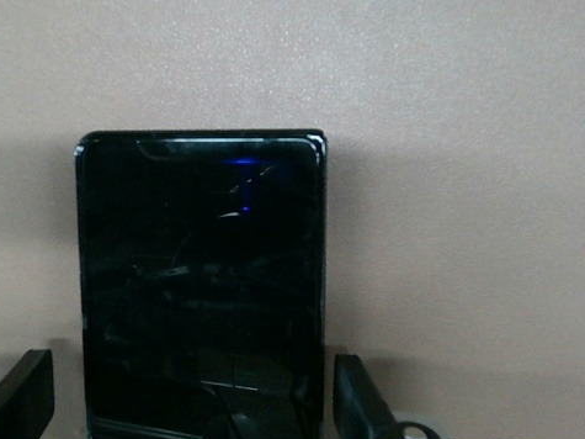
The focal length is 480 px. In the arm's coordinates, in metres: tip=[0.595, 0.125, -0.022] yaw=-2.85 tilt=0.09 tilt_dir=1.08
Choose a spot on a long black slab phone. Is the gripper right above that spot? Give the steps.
Long black slab phone: at (202, 301)
Where the gripper would land: (194, 363)
Offset right in the image ≈ 0.006 m
Offset up in the image ≈ 0.034 m
Image right, in the arm's axes = (cos(yaw), sin(yaw)) = (cos(-2.85), sin(-2.85)) = (-0.958, -0.287)
Image up, in the arm's axes = (-sin(yaw), cos(yaw)) = (0.287, -0.958)
Move = offset right * image right + offset up * image up = 0.006 * (-0.958, -0.287) + 0.034 * (0.287, -0.958) = (0.004, -0.034) m
Target = tip + move = (0.595, 0.125) + (0.004, -0.034) = (0.599, 0.091) m
Length of the move = sqrt(0.004^2 + (-0.034)^2) = 0.034 m
Lined up (within 0.02 m)? 0.034 >= 0.02, so no
